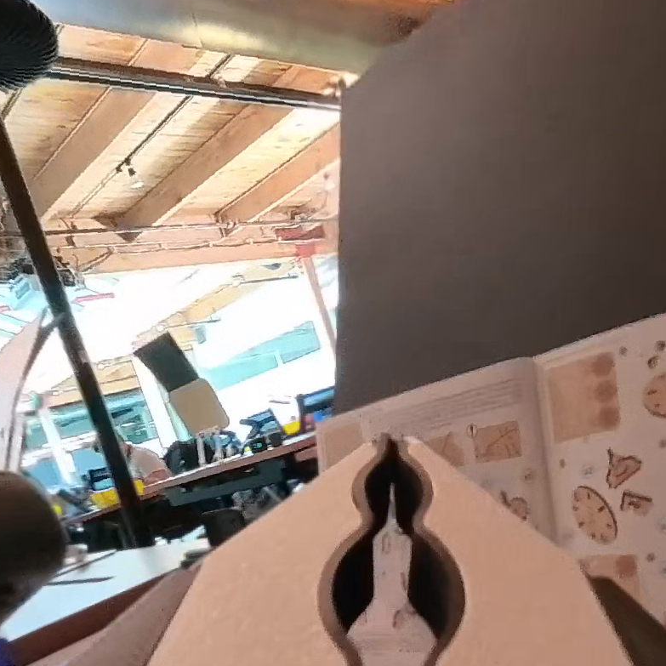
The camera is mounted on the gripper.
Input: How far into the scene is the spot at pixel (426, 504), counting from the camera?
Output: The spot at pixel (426, 504) sits about 106 mm away.
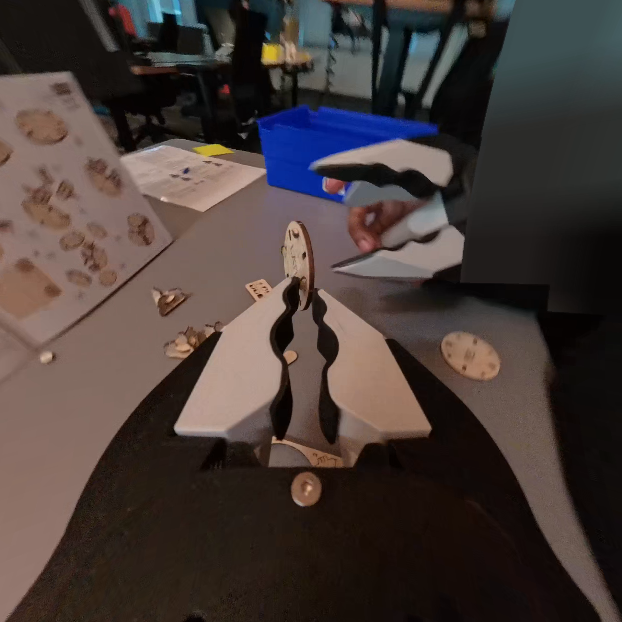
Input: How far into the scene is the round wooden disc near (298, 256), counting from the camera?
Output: The round wooden disc near (298, 256) sits about 143 mm away.
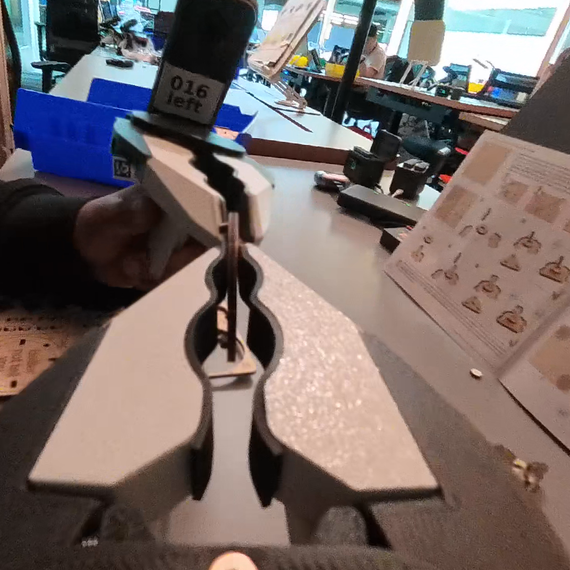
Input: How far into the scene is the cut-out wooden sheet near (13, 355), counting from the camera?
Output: The cut-out wooden sheet near (13, 355) sits about 255 mm away.
